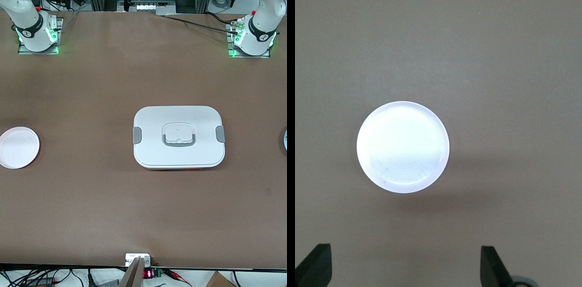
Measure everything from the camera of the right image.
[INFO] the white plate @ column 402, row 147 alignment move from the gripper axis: Left 31 mm, up 42 mm
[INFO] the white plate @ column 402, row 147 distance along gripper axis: 363 mm
